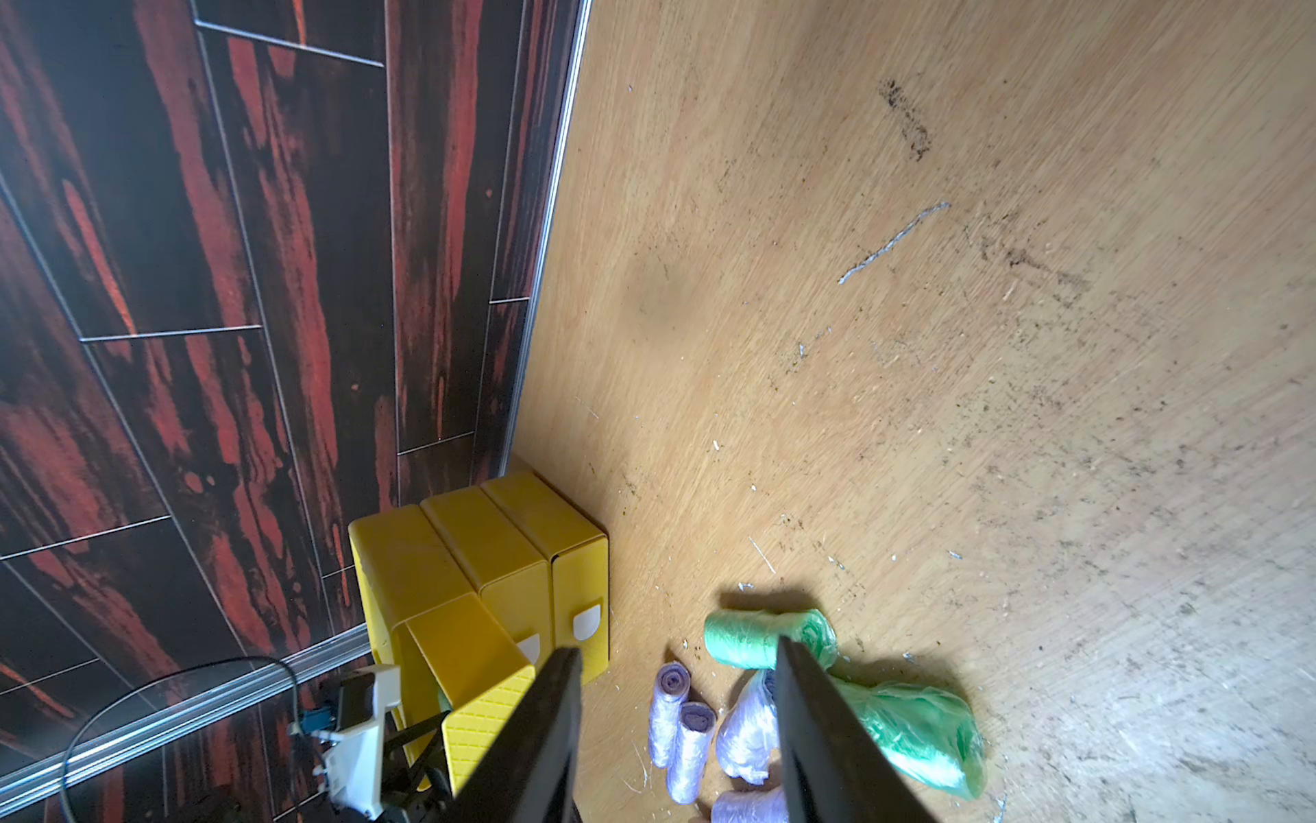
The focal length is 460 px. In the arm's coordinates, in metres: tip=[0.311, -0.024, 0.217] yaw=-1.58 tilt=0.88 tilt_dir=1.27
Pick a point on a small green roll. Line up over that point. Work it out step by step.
Small green roll: at (742, 636)
Going straight down, the gripper lands at: (994, 449)
Error right in the image: about -0.130 m
Error up in the image: about -0.168 m
Image right, in the arm's axes = (cos(yaw), sin(yaw)) = (cos(-1.58), sin(-1.58)) = (-0.009, -1.000)
Image up, in the arm's axes = (-sin(yaw), cos(yaw)) = (1.000, -0.009)
Move = error right * image right + error up * image up = -0.130 * (-0.009, -1.000) + (-0.168) * (1.000, -0.009) = (-0.167, 0.132) m
Target = tip + move = (0.311, -0.024) + (-0.167, 0.132) = (0.144, 0.108) m
Distance to move = sqrt((-0.167)^2 + 0.132^2) = 0.213 m
Lined up before the move (within 0.02 m)? 0.213 >= 0.02, so no
